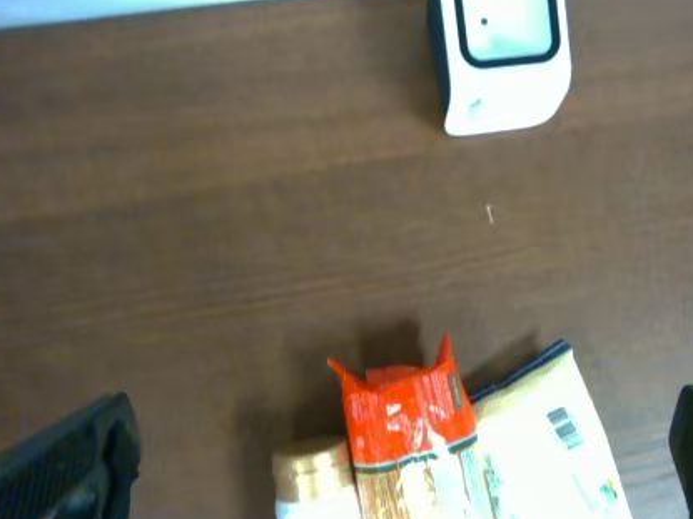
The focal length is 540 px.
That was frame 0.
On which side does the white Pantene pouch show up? Right.
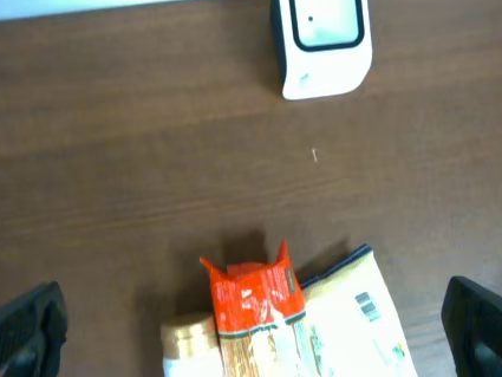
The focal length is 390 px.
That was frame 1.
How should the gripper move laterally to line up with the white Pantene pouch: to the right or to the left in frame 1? Right.
